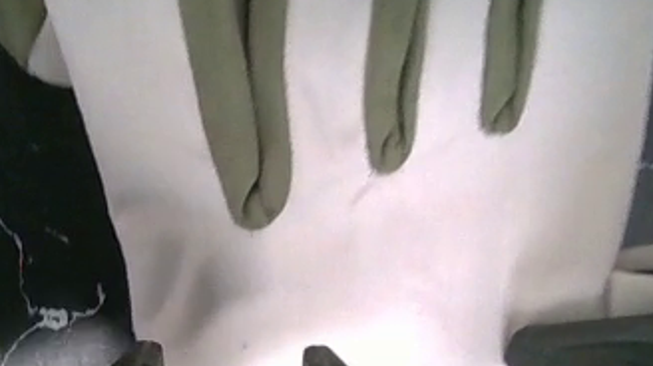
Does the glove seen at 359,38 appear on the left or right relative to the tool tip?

right

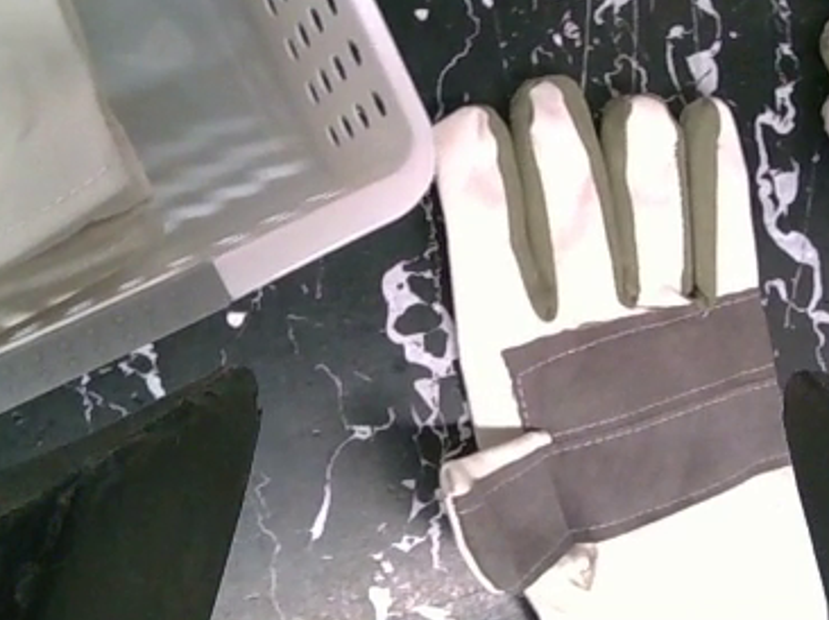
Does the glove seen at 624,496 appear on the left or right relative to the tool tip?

right

